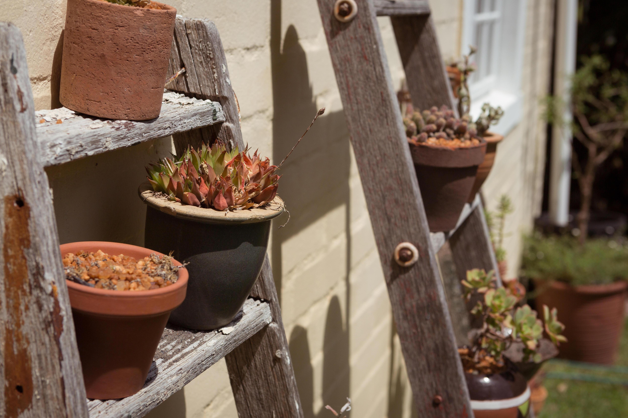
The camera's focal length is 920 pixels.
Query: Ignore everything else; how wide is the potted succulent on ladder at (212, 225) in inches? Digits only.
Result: 5.5
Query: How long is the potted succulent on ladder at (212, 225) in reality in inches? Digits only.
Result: 8.4
